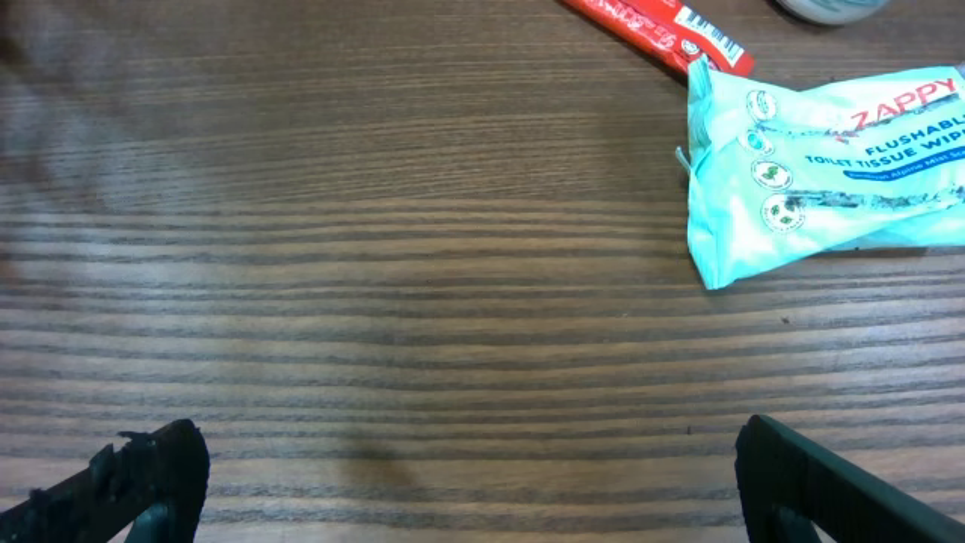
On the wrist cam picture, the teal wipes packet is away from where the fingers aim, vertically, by 0.030 metres up.
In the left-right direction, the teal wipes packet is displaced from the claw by 0.124 metres to the right.
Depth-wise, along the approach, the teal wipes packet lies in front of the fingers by 0.102 metres.
